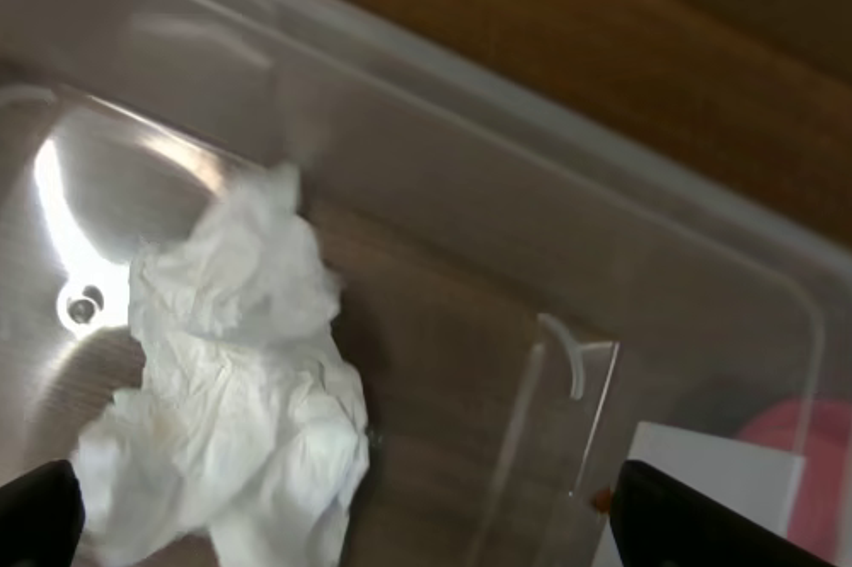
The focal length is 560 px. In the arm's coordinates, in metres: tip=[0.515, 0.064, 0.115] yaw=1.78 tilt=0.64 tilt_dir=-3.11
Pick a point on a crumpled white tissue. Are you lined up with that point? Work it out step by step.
Crumpled white tissue: at (241, 395)
Where the gripper would land if lowered straight down: (315, 444)
Error right in the image ≈ -0.024 m
Error up in the image ≈ 0.015 m
Image right, in the arm's axes = (cos(yaw), sin(yaw)) = (cos(1.78), sin(1.78)) = (-0.208, 0.978)
Image up, in the arm's axes = (-sin(yaw), cos(yaw)) = (-0.978, -0.208)
Move = error right × image right + error up × image up = -0.024 × (-0.208, 0.978) + 0.015 × (-0.978, -0.208) = (-0.010, -0.027) m
Target = tip + move = (0.515, 0.064) + (-0.010, -0.027) = (0.505, 0.037) m
Distance to move = √((-0.010)² + (-0.027)²) = 0.029 m
Lined up (within 0.02 m)? 0.029 ≥ 0.02, so no
